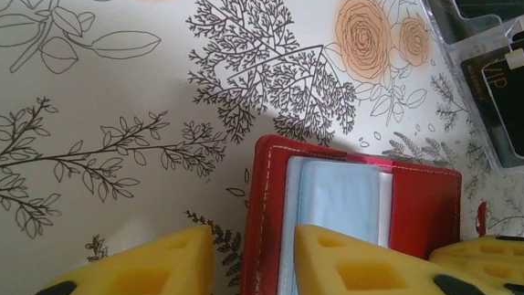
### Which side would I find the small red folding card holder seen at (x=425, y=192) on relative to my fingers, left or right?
Right.

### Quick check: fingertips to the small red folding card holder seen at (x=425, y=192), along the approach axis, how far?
About 0.074 metres.

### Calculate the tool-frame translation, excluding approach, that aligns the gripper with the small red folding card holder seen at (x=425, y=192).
Right: 0.088 metres, down: 0.044 metres.

